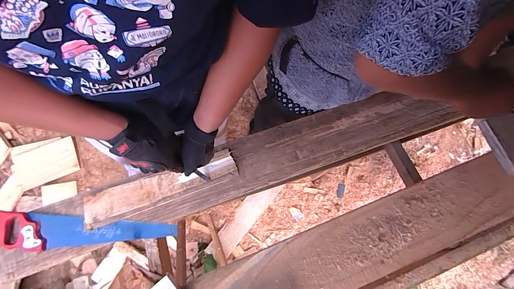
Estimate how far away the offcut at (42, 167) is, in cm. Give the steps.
Edge pixels: (13, 173), (75, 150)
True span ≈ 37.3 cm
Span in the image = sqrt((75 - 13)^2 + (173 - 150)^2) = 66 px
Focal length ≈ 230 px
Depth = focal length * true span / span in the image = 230 * 37.3 / 66 = 130.0 cm
